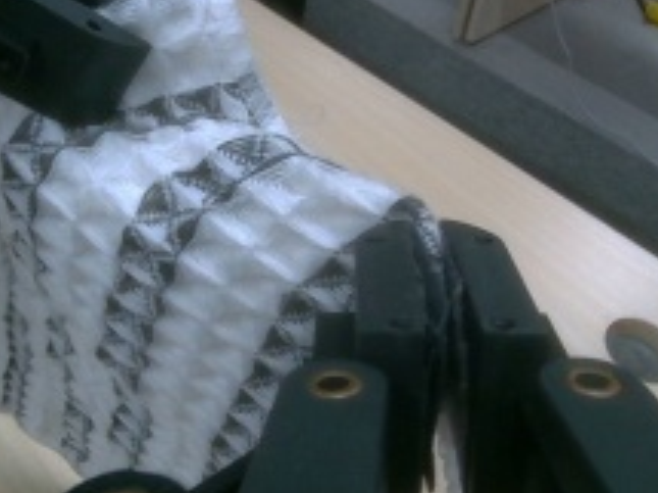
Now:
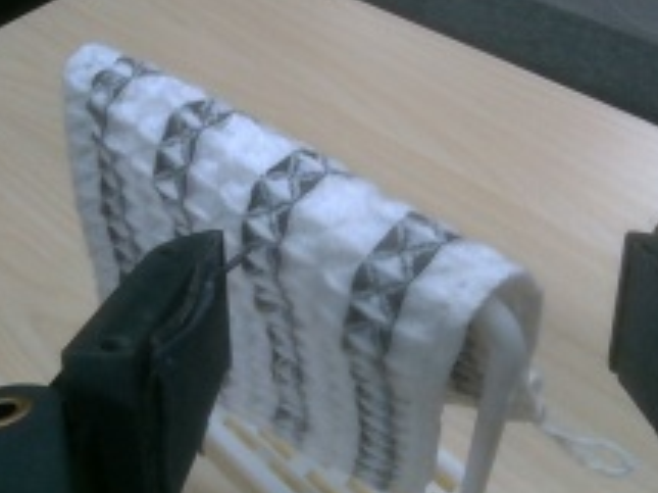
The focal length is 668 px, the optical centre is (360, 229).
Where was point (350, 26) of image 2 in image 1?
[351, 91]
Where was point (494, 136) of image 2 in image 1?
[473, 218]
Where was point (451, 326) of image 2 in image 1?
hidden
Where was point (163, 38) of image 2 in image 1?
hidden
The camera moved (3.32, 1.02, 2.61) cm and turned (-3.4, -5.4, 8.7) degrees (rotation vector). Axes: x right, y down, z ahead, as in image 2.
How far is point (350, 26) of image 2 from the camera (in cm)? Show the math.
Match in image 1: (351, 91)
Lens distortion: small
Without the rotation = (351, 91) rotated by (3.4, 5.4, -8.7) degrees = (390, 47)
Shift in x = 390 - 350 = 40 px
Pixels from centre = 390 - 360 = 30 px
Depth = (focal length * move right - pixels from centre * move ahead) / shift = (668 * 3.32 - 30 * 2.61) / 40 = (2217.76 - 78.3) / 40 = 2139.46 / 40 = 53.5 cm
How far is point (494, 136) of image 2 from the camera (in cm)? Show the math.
Match in image 1: (473, 218)
Lens distortion: small
Without the rotation = (473, 218) rotated by (3.4, 5.4, -8.7) degrees = (533, 155)
Shift in x = 533 - 494 = 39 px
Pixels from centre = 533 - 360 = 173 px
Depth = (focal length * move right - pixels from centre * move ahead) / shift = (668 * 3.32 - 173 * 2.61) / 39 = (2217.76 - 451.53) / 39 = 1766.23 / 39 = 45.3 cm
